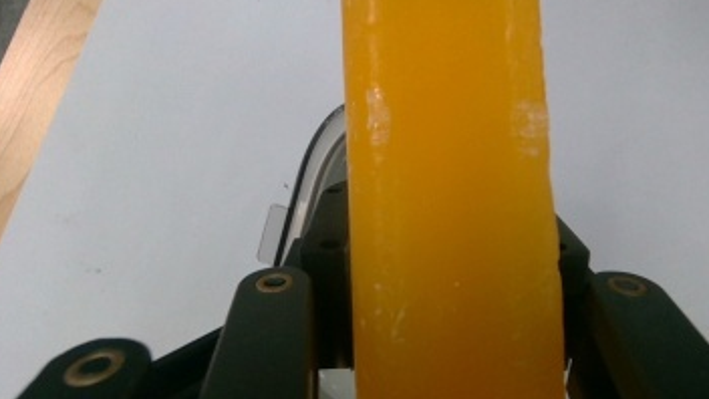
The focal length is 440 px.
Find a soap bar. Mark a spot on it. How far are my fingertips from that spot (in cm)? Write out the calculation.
Where the fingertips would meet: pixel (416, 209), depth ~ 10.8 cm
Soap bar: pixel (458, 305), depth ~ 7.2 cm
Ahead = object depth - fingertip depth = 7.2 - 10.8 = -3.6 cm
Right of the fingertips ~ 0.5 cm
Down from the fingertips ~ 1.7 cm
Straight-line distance = sqrt(ahead**2 + right**2 + down**2) = sqrt((-3.6)**2 + 0.5**2 + 1.7**2) = 4.0 cm
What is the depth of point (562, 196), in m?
0.21
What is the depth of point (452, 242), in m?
0.07
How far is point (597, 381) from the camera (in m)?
0.07
